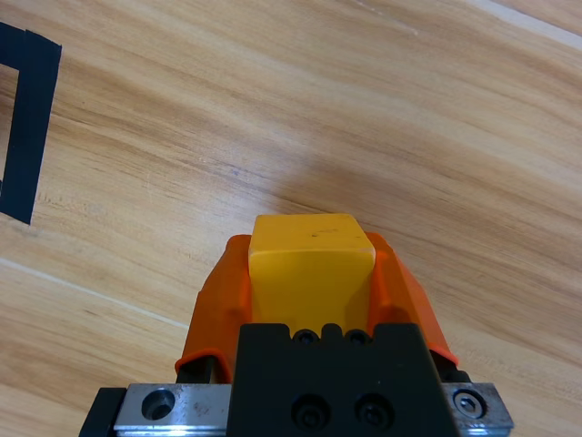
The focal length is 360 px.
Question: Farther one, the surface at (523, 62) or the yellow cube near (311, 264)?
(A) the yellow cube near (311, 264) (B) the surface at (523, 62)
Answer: (B) the surface at (523, 62)

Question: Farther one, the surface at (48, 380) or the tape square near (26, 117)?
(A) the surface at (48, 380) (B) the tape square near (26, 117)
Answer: (A) the surface at (48, 380)

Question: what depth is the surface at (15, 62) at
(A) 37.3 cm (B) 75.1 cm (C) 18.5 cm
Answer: (C) 18.5 cm

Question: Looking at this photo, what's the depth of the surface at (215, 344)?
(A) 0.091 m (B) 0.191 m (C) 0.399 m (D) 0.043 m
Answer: (A) 0.091 m

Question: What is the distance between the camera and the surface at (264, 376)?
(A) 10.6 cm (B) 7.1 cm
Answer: (B) 7.1 cm

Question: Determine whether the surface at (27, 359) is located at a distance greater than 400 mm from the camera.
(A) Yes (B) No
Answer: (B) No

